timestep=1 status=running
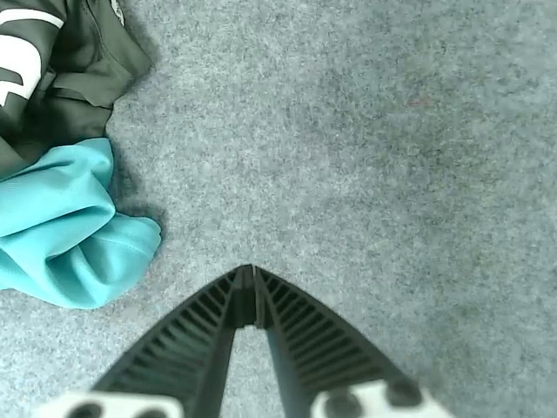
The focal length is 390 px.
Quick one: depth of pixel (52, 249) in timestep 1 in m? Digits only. 0.216
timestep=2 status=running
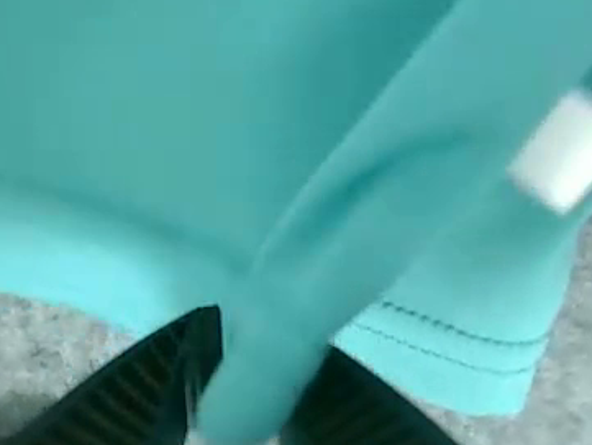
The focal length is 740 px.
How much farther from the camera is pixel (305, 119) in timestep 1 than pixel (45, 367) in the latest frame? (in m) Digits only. 0.090
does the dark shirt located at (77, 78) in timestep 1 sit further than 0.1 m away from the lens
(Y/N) Y
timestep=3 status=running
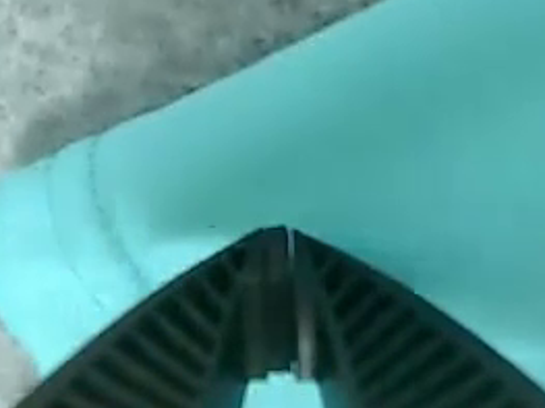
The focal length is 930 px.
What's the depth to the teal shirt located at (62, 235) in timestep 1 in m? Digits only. 0.222
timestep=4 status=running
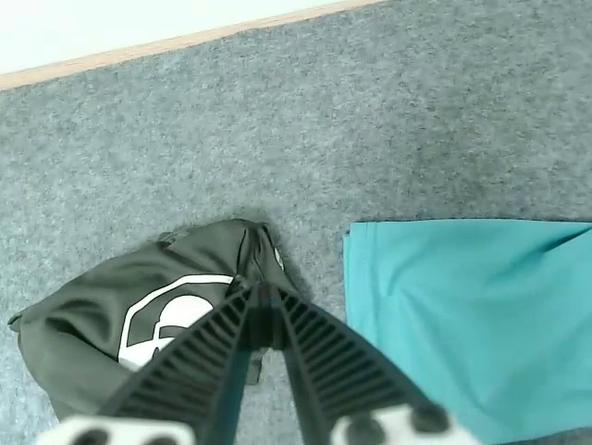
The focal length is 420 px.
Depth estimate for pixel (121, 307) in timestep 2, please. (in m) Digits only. 0.139
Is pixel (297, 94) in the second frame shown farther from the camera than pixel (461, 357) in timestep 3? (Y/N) Y
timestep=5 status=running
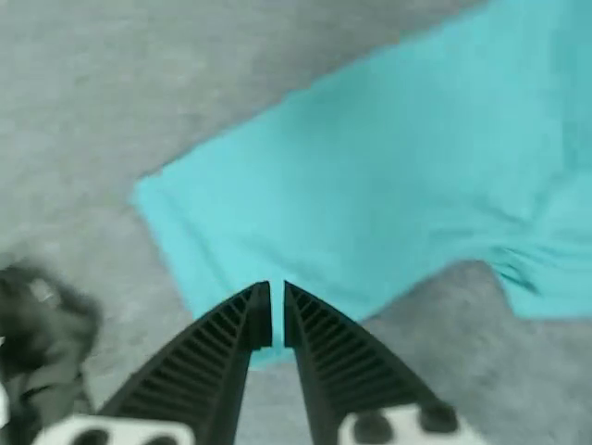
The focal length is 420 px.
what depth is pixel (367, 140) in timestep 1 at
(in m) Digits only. 0.250
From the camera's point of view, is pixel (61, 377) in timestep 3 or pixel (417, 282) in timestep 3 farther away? pixel (417, 282) in timestep 3
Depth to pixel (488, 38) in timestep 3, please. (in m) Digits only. 0.115
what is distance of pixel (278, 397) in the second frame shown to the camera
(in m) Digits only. 0.110
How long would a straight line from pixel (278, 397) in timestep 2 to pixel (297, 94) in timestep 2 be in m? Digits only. 0.052
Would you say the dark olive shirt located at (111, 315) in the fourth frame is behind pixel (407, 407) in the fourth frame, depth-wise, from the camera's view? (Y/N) Y
